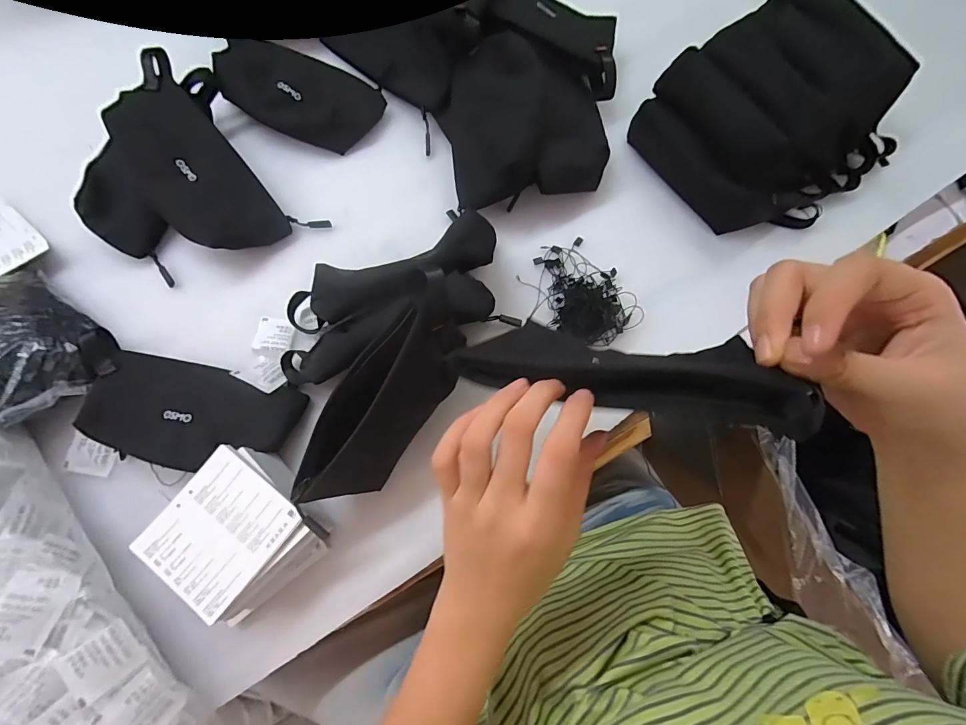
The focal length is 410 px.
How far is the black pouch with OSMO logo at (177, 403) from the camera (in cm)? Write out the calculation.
Endpoints: (88, 390), (286, 440)
Physical size ≈ 18.8 cm
Size in pixels = √((286 - 88)² + (440 - 390)²) = 204 px
Depth = focal length · physical size / size in pixels = 410 · 18.8 / 204 = 37.8 cm
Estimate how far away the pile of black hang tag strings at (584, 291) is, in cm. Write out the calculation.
Endpoints: (542, 247), (632, 328)
Physical size ≈ 12.2 cm
Size in pixels = √((632 - 542)² + (328 - 247)²) = 121 px
Depth = focal length · physical size / size in pixels = 410 · 12.2 / 121 = 41.3 cm
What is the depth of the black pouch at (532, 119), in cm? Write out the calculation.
Endpoints: (506, 30), (506, 199)
Physical size ≈ 18.0 cm
Size in pixels = 199 - 30 = 169 px
Depth = focal length · physical size / size in pixels = 410 · 18.0 / 169 = 43.7 cm
